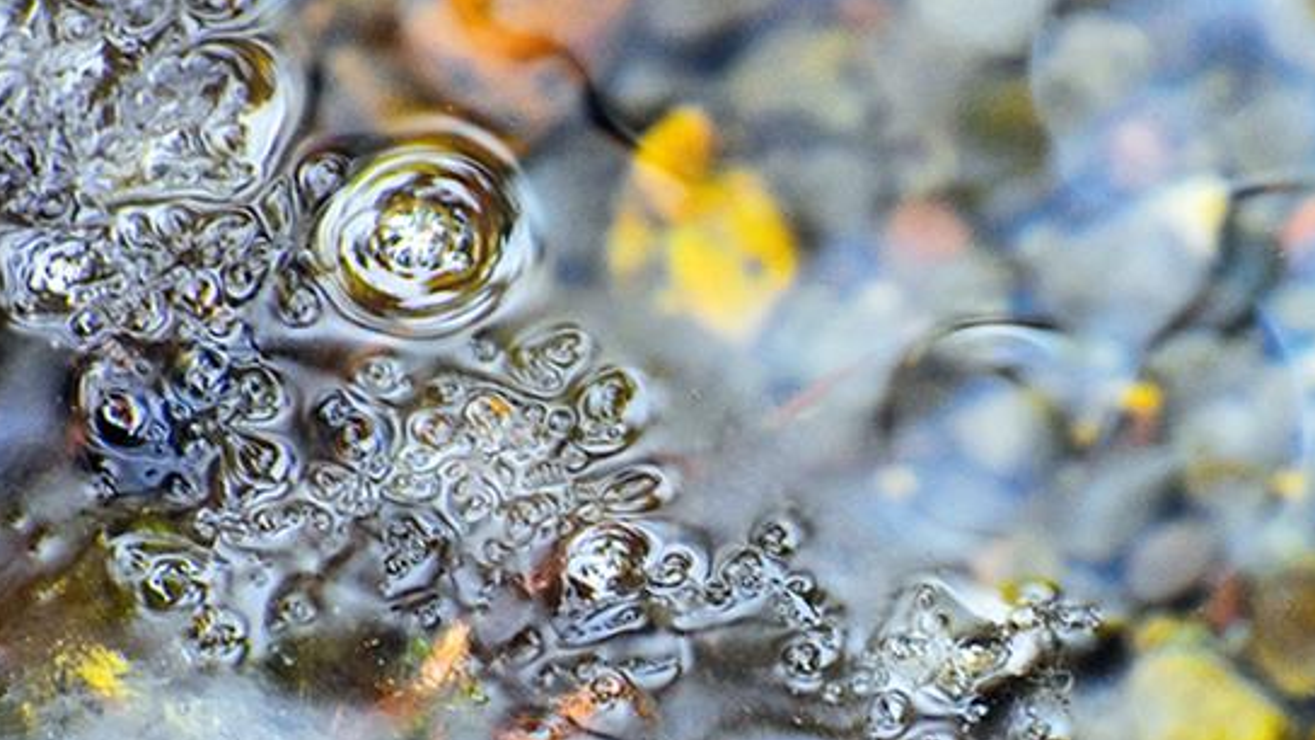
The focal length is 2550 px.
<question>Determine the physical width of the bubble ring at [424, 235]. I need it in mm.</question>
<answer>21mm wide.</answer>
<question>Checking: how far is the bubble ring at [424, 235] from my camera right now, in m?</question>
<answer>0.280m from the camera.</answer>
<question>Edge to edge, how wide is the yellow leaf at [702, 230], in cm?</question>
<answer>About 2.0cm.</answer>
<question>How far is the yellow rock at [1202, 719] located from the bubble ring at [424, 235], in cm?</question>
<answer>Close to 10.2cm.</answer>
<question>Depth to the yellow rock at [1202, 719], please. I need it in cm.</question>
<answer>Estimated at 28.6cm.</answer>
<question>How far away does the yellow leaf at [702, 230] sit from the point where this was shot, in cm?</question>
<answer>Looks like 28.4cm.</answer>
